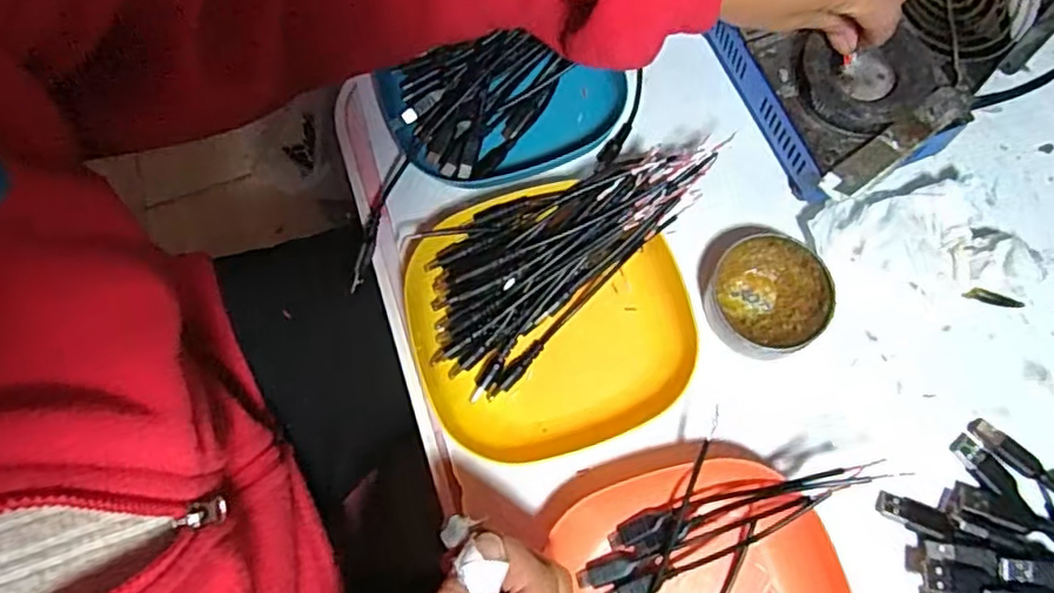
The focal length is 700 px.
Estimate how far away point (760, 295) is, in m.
0.367
